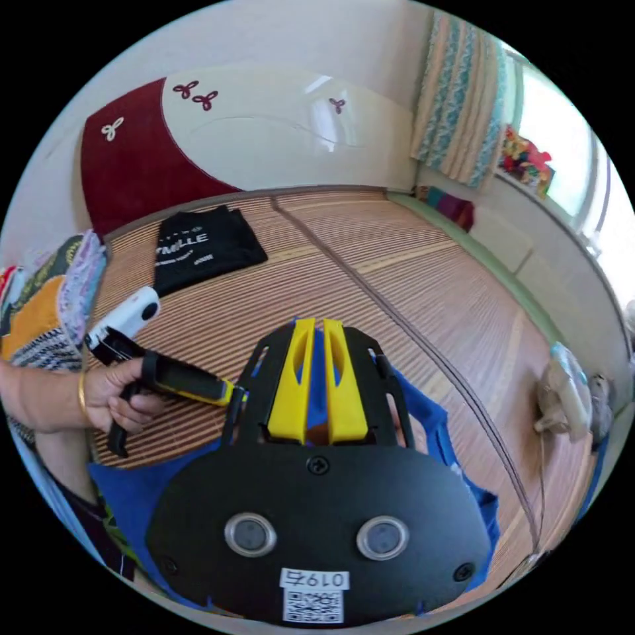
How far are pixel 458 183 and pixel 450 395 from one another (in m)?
1.81

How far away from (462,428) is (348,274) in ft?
1.87

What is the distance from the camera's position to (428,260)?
77.1cm

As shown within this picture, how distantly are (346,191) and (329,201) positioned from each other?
0.813 ft

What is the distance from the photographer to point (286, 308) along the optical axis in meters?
0.49

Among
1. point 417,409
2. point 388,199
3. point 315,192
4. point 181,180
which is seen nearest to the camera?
point 417,409

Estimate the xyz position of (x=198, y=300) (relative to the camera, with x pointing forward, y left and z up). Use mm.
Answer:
(476, 357, 63)

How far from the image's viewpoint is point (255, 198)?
88.4 centimetres

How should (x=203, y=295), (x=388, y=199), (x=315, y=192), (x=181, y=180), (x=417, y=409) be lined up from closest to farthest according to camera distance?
(x=417, y=409) → (x=203, y=295) → (x=181, y=180) → (x=315, y=192) → (x=388, y=199)

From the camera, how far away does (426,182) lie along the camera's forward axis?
1325 mm

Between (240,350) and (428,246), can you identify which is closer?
(240,350)

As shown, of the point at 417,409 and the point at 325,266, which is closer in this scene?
the point at 417,409

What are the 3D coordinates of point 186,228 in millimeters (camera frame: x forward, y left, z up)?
(665, 614, 432)

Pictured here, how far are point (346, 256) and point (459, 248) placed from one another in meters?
0.91

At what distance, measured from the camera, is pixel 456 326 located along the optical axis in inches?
20.66

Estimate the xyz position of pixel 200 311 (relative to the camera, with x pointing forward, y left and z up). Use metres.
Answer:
(0.455, 0.333, 0.030)

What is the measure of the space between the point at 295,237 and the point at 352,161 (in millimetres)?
874

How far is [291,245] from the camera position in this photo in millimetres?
693

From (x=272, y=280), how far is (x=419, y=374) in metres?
0.49

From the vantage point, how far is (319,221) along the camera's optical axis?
84.1 centimetres

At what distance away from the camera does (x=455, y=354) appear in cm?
45.4

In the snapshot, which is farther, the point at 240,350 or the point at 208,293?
the point at 208,293

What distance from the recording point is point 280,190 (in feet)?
3.04
